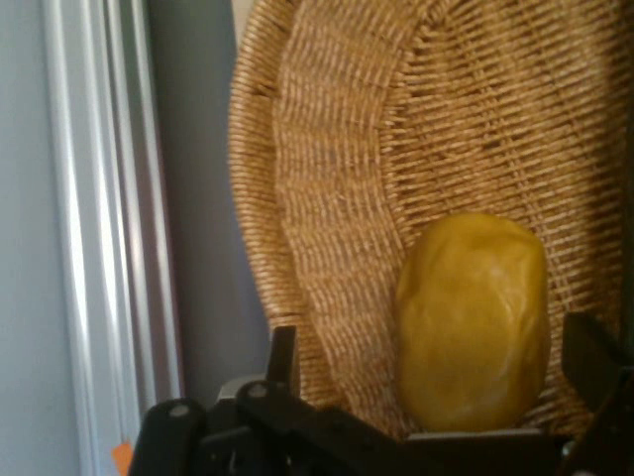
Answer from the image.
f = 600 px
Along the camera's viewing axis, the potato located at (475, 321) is 0.231 meters out.
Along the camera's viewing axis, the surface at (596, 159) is 0.252 meters out.
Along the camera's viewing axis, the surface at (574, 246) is 0.256 meters out.
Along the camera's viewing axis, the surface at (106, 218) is 0.487 meters out.
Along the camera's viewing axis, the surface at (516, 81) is 0.266 meters out.
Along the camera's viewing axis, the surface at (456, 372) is 0.232 meters out.
